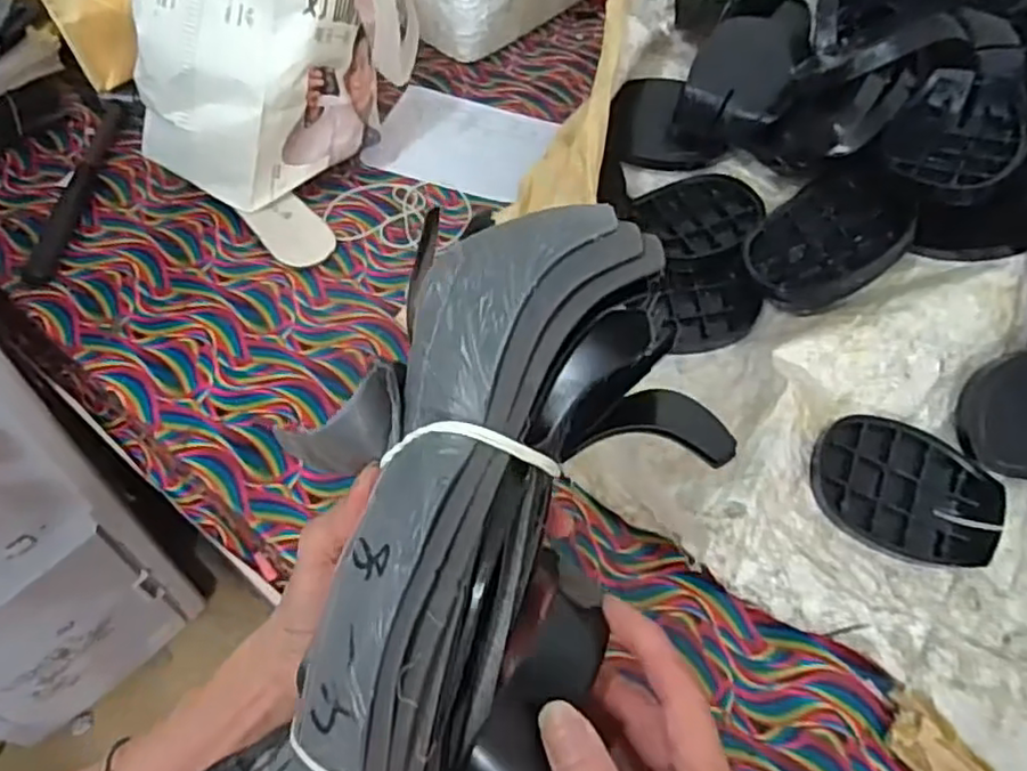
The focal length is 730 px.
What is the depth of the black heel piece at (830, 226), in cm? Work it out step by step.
Edge pixels: (768, 299), (911, 184)
True span ≈ 13.7 cm
Apparent span = √((911 − 768)² + (299 − 184)²) = 184 px
Distance from the camera = focal length × true span / apparent span = 730 × 13.7 / 184 = 54.4 cm
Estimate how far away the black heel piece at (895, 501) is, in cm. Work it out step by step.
Edge pixels: (811, 452), (1001, 533)
True span ≈ 13.8 cm
Apparent span = √((1001 − 811)² + (533 − 452)²) = 207 px
Distance from the camera = focal length × true span / apparent span = 730 × 13.8 / 207 = 48.7 cm
